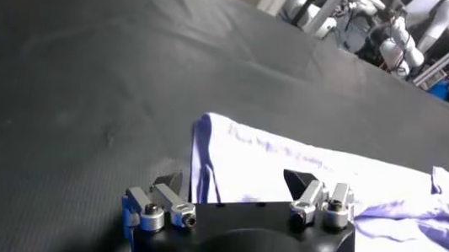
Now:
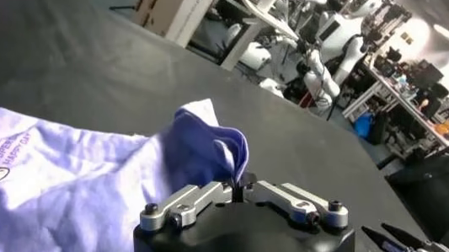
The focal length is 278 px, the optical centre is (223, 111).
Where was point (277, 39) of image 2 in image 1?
[350, 6]
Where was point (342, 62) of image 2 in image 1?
[428, 28]
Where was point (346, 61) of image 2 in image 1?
[434, 27]
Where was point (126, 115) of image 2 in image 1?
[308, 106]
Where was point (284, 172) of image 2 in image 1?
[426, 153]
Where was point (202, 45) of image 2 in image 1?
hidden
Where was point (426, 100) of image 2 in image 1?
out of view
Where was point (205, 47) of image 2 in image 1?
hidden
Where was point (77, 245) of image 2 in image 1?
hidden
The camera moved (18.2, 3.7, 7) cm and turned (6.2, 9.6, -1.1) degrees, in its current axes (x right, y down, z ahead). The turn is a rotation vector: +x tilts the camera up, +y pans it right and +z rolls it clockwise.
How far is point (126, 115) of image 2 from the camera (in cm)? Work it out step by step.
Match in image 1: (308, 106)
Lens distortion: small
With the camera's turn undone = (308, 106) rotated by (-6.2, -9.6, 1.1) degrees = (259, 137)
Shift in x = 259 − 126 = 133 px
Pixels from centre = 259 − 223 = 36 px
Depth = (focal length × move right − pixels from centre × move ahead) ÷ shift = (278 × 18.2 − 36 × 7) ÷ 133 = (5059.6 − 252) ÷ 133 = 4807.6 ÷ 133 = 36.1 cm
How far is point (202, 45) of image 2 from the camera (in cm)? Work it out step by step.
Match in image 1: hidden, so can't triangulate
Depth ≈ 283.6 cm
